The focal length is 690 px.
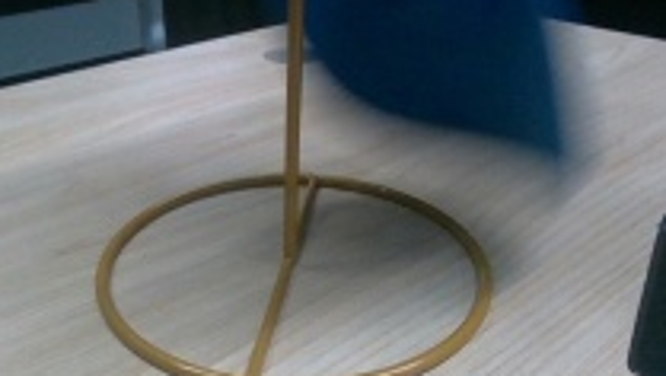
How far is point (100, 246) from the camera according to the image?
0.302 meters

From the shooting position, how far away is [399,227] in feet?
1.065

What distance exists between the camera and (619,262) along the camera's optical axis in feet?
0.995

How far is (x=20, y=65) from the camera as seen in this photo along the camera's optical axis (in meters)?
1.756

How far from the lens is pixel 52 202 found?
0.338 m

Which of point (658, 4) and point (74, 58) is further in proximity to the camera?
point (74, 58)

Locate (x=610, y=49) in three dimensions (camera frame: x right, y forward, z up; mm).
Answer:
(221, 598, 111)

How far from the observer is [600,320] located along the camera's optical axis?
268 millimetres

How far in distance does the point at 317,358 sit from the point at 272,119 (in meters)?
0.236

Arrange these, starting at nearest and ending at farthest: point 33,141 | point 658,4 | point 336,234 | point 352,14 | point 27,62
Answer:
1. point 352,14
2. point 336,234
3. point 33,141
4. point 658,4
5. point 27,62

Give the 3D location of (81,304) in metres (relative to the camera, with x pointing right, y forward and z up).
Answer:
(-0.100, 0.262, -0.046)

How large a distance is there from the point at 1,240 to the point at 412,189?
203 millimetres

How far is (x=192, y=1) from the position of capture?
8.121 ft

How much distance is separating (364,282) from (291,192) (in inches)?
1.85

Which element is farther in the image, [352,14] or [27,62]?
[27,62]

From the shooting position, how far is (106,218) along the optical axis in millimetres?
326

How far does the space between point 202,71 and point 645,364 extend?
47.8 centimetres

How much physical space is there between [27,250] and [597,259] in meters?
0.248

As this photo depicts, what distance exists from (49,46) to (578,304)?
179.2 centimetres

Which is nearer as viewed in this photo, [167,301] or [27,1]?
[167,301]

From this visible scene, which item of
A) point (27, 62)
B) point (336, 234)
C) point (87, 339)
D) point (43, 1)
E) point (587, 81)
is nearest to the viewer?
point (87, 339)

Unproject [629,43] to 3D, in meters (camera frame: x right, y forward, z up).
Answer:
(0.243, 0.618, 0.120)

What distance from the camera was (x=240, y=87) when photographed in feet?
1.658
